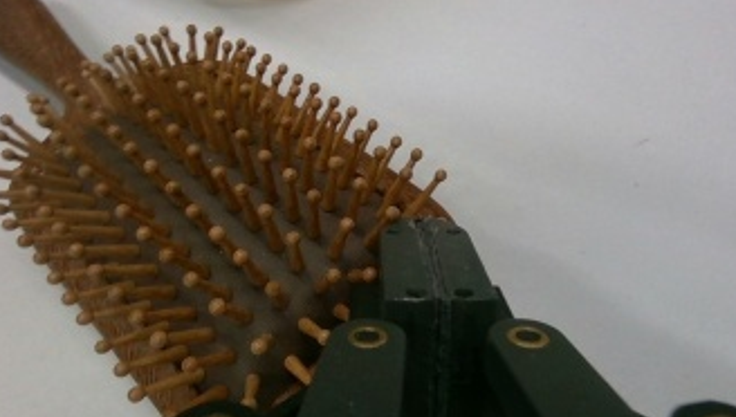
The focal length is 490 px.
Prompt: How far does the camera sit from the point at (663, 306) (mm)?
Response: Approximately 122 millimetres.

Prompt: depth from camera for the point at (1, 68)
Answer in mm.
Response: Approximately 206 millimetres.

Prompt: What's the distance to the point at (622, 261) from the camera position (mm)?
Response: Close to 131 millimetres.

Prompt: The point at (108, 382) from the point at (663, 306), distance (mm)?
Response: Roughly 144 millimetres.

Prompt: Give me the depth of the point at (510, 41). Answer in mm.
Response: 187 millimetres, roughly.

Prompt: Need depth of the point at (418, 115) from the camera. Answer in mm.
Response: Its depth is about 170 millimetres.

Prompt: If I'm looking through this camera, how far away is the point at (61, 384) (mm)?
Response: Close to 125 millimetres.

